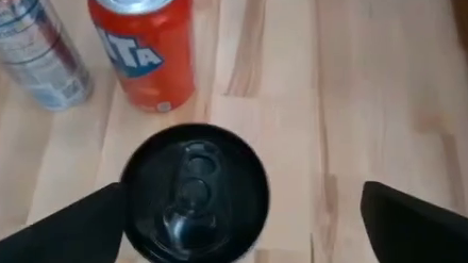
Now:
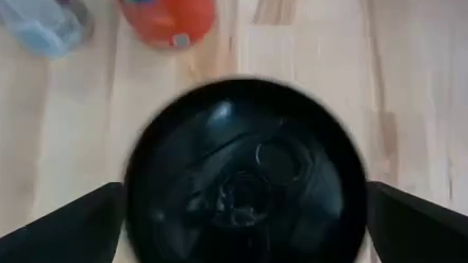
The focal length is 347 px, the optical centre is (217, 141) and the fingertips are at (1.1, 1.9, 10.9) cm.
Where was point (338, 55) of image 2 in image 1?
[292, 125]
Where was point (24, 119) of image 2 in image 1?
[27, 159]
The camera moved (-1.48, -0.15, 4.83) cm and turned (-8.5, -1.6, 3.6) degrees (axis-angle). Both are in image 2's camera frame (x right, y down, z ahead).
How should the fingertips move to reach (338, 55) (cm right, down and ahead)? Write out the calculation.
Match in image 1: (292, 125)
Lens distortion: small
With the camera's turn undone = (292, 125) rotated by (8.5, 1.6, -3.6) degrees = (301, 67)
Parallax in x = 301 − 338 = -37 px
Pixels from centre = 301 − 217 = 84 px
Depth = (focal length × move right − pixels from centre × move ahead) ÷ parallax = (347 × (-1.48) − 84 × 4.83) ÷ (-37) = (-513.56 − 405.72) ÷ (-37) = -919.28 ÷ (-37) = 24.8 cm
Right of the camera = (x − centre x) × depth ÷ focal length = (338 − 217) × 24.8 ÷ 347 = 8.6 cm
Down from the camera = (y − centre y) × depth ÷ focal length = (55 − 141) × 24.8 ÷ 347 = -6.1 cm
From the fingertips = (right, down, depth) − fingertips = (8.6, -6.1, 24.8) − (1.1, 1.9, 10.9) = (7.5, -8.0, 13.9) cm
If I closed now, would that point be between the fingertips? no
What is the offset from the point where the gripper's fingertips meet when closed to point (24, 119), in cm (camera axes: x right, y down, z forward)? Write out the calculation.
Match in image 1: (27, 159)
Lens distortion: small
With the camera's turn undone = (27, 159) rotated by (8.5, 1.6, -3.6) degrees = (39, 119)
Parallax in x = 39 − 24 = 15 px
Pixels from centre = 39 − 217 = -178 px
Depth = (focal length × move right − pixels from centre × move ahead) ÷ parallax = (347 × (-1.48) − (-178) × 4.83) ÷ 15 = (-513.56 − (-859.74)) ÷ 15 = 346.18 ÷ 15 = 23.1 cm
Right of the camera = (x − centre x) × depth ÷ focal length = (24 − 217) × 23.1 ÷ 347 = -12.8 cm
Down from the camera = (y − centre y) × depth ÷ focal length = (119 − 141) × 23.1 ÷ 347 = -1.5 cm
From the fingertips = (right, down, depth) − fingertips = (-12.8, -1.5, 23.1) − (1.1, 1.9, 10.9) = (-13.9, -3.4, 12.2) cm
If I closed now, would that point be between the fingertips? no
